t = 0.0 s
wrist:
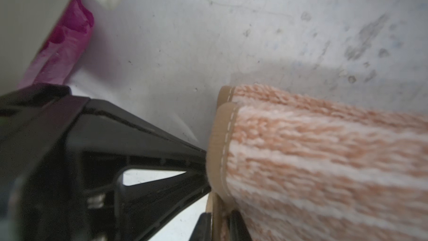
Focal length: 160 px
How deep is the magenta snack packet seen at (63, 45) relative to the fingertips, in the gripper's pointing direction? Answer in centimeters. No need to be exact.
5 cm

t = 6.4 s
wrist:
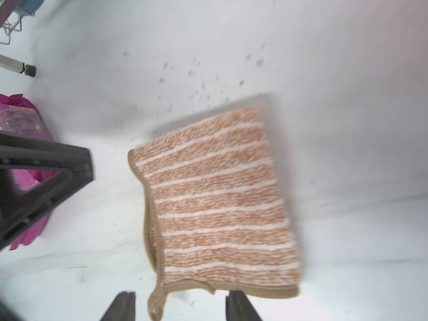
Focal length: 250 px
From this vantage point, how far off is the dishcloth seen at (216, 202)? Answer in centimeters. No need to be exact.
20 cm

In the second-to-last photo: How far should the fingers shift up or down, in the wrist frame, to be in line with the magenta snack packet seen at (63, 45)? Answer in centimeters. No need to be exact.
up by 9 cm

